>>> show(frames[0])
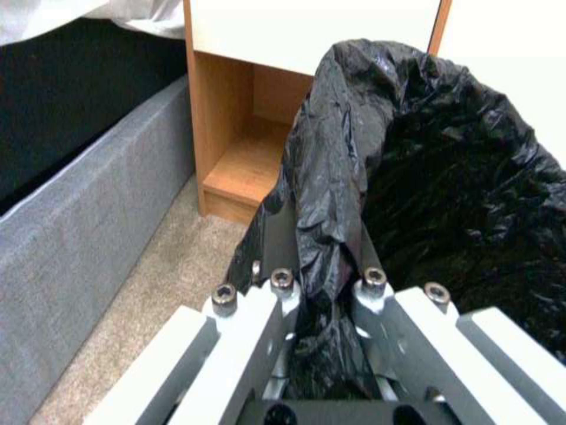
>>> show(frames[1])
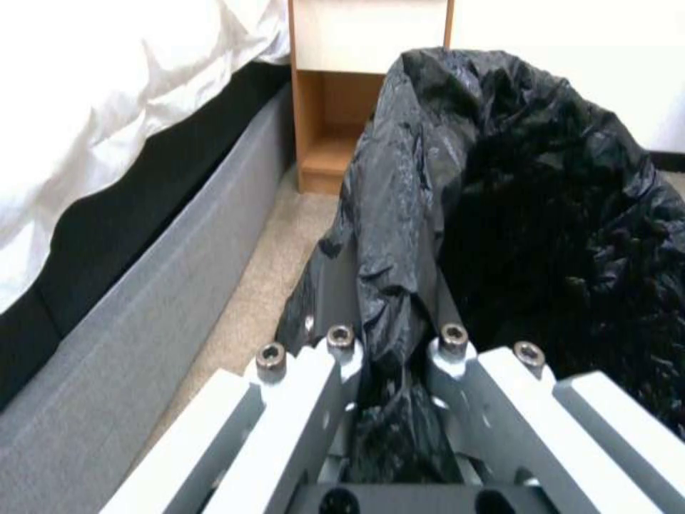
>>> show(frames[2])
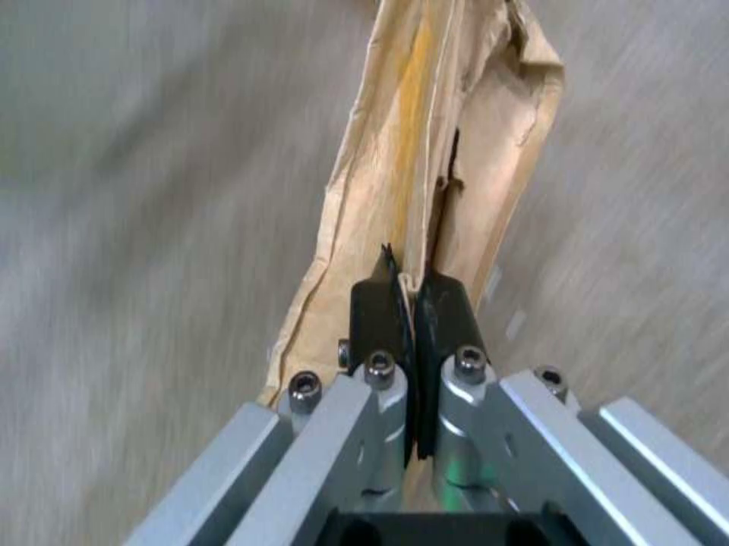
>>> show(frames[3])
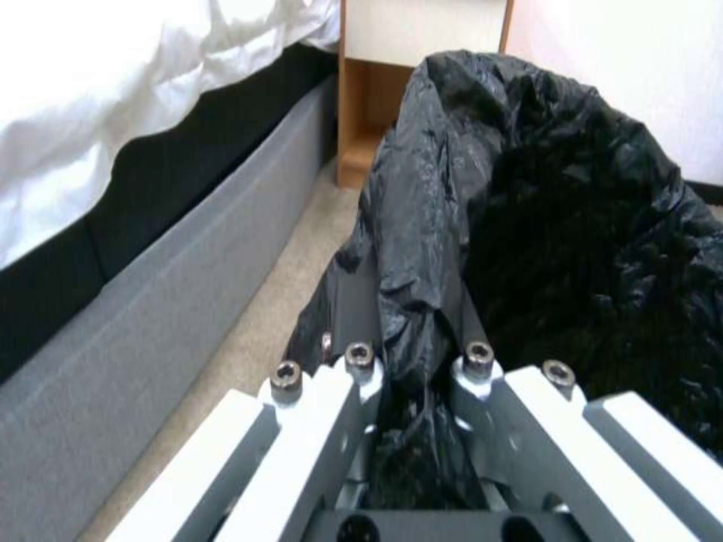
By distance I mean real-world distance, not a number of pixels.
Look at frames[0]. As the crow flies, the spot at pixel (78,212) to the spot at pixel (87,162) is 6.3 centimeters.
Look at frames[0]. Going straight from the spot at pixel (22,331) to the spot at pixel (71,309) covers 6.3 centimeters.
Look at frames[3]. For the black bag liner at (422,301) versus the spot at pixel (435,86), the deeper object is the spot at pixel (435,86).
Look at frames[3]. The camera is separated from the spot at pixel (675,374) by 20.1 centimeters.
